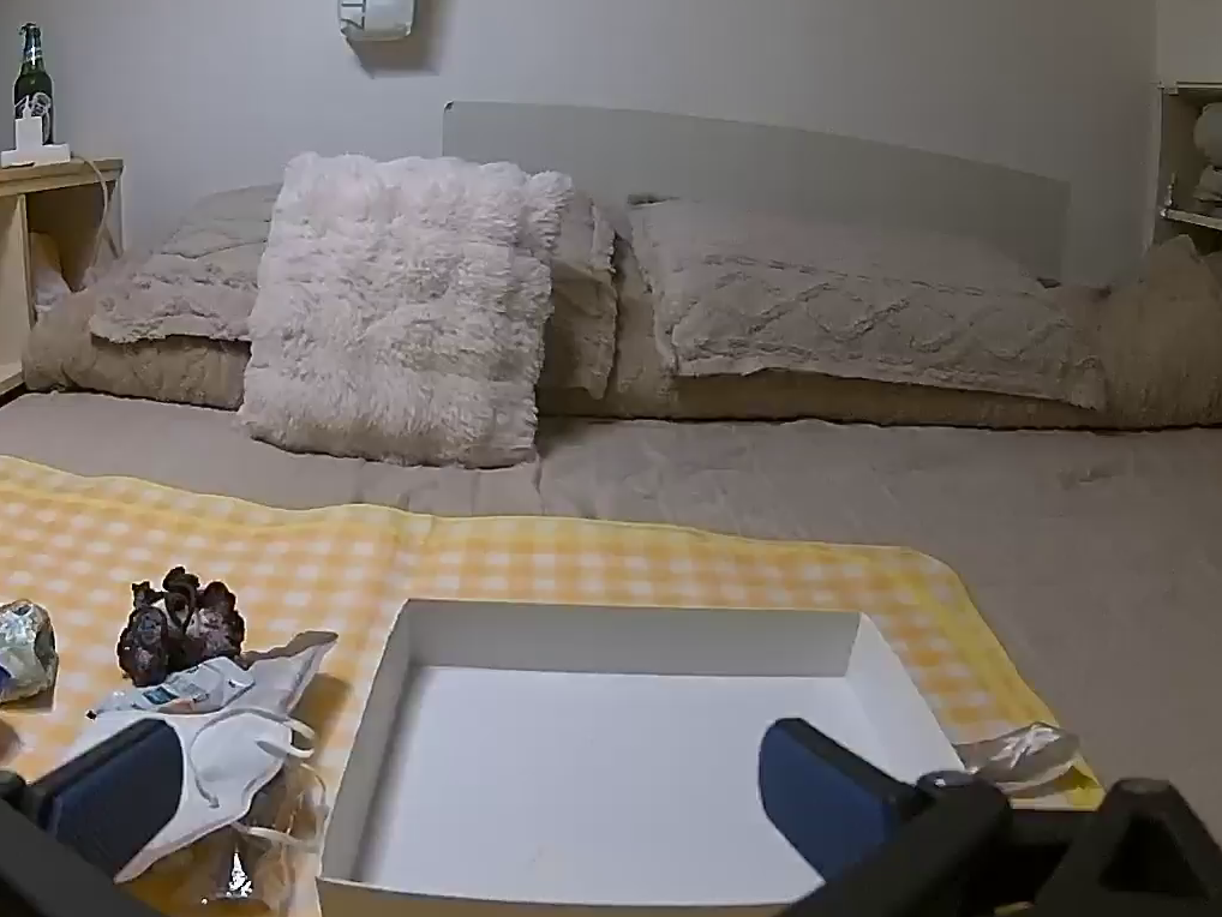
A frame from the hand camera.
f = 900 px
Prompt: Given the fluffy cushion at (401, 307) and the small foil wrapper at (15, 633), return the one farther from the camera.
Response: The fluffy cushion sits farther back.

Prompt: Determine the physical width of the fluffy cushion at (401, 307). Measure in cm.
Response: It measures about 34.2 cm.

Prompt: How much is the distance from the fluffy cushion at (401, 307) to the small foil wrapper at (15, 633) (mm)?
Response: Just about 584 mm.

